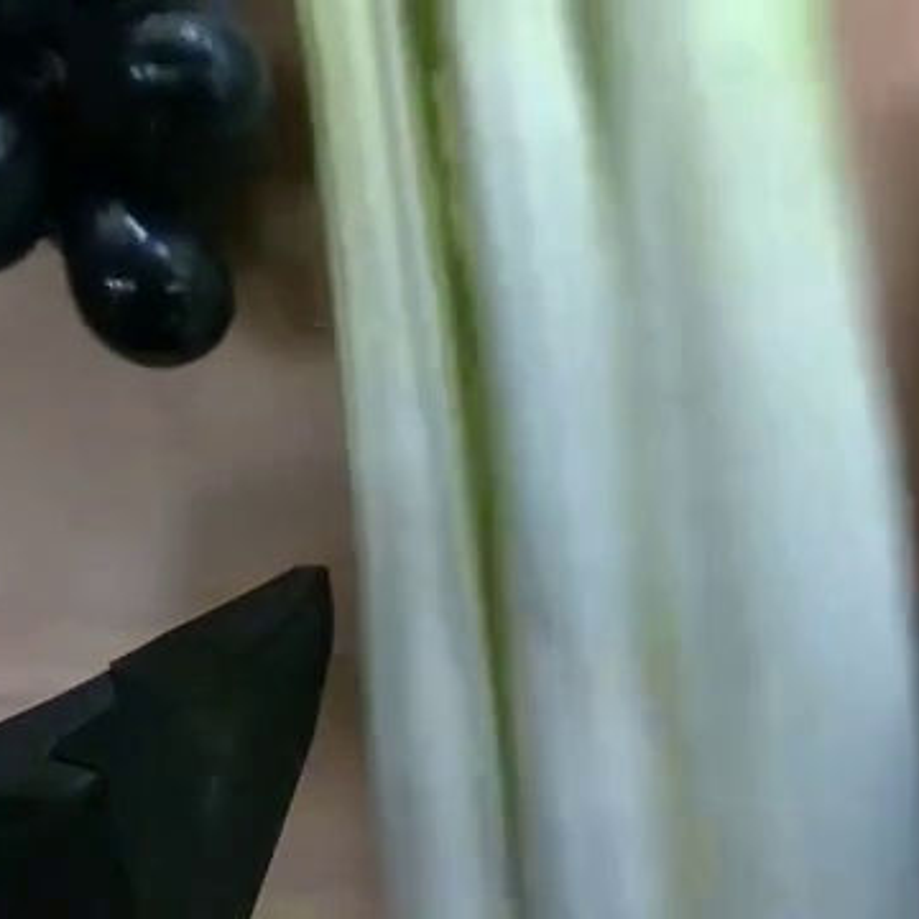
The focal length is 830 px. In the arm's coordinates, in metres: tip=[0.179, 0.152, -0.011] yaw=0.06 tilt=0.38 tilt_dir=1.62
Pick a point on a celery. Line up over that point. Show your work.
Celery: pixel (621, 384)
Going straight down, the gripper lands at: (599, 609)
Gap right in the picture ≈ 0.000 m
Gap up in the picture ≈ 0.027 m
Picture right, in the arm's axes = (cos(yaw), sin(yaw)) = (cos(0.06), sin(0.06)) = (0.998, 0.060)
Picture up, in the arm's axes = (-sin(yaw), cos(yaw)) = (-0.060, 0.998)
Move = gap right · picture right + gap up · picture up = 0.000 · (0.998, 0.060) + 0.027 · (-0.060, 0.998) = (-0.002, 0.027) m
Goal = tip + move = (0.179, 0.152) + (-0.002, 0.027) = (0.177, 0.179) m
Distance to move = √((-0.002)² + 0.027²) = 0.027 m
Lined up already (within 0.02 m)? 0.027 ≥ 0.02, so no
